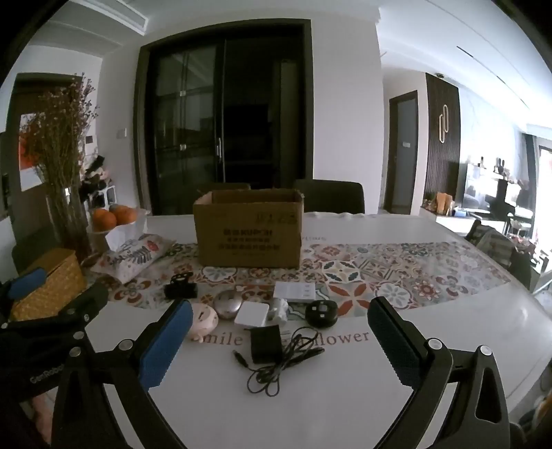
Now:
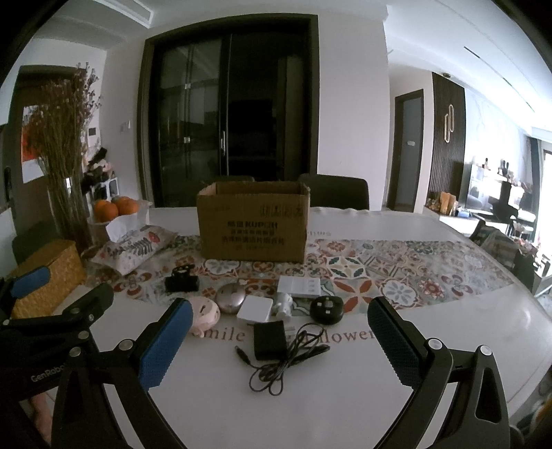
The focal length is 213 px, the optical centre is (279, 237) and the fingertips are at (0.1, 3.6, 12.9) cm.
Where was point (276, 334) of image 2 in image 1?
[272, 338]
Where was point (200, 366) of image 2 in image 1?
[199, 369]
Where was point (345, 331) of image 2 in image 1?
[339, 333]
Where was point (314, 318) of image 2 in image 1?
[309, 322]
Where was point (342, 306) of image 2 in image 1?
[337, 310]
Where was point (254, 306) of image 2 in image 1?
[251, 311]
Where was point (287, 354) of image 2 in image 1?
[283, 357]
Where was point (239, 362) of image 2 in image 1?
[237, 365]
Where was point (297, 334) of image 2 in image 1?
[293, 338]
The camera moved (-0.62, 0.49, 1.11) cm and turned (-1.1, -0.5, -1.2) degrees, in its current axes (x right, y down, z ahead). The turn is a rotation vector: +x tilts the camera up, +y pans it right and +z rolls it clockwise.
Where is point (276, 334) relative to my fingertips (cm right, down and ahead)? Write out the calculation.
Match in image 1: (272, 338)
Lens distortion: small
Corrected for the turn = (272, 338) rotated by (1.1, 0.5, 1.2) degrees = (272, 333)
Shift in x = 272 - 276 = -4 px, too small to triangulate
Estimated depth ≈ 25.1 cm
Right of the camera ≈ -0.4 cm
Down from the camera ≈ 12.3 cm
From the fingertips = (right, down, depth) - fingertips = (-0.4, 12.3, 25.1) - (0.1, 3.6, 12.9) = (-0.5, 8.7, 12.2) cm
If I closed now, would that point be between the fingertips? no
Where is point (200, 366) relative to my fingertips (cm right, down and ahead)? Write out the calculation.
Match in image 1: (199, 369)
Lens distortion: too large to triangulate
Estimated depth ≈ 22.6 cm
Right of the camera ≈ -10.2 cm
Down from the camera ≈ 16.6 cm
From the fingertips = (right, down, depth) - fingertips = (-10.2, 16.6, 22.6) - (0.1, 3.6, 12.9) = (-10.3, 13.0, 9.7) cm
If I closed now, would that point be between the fingertips? no
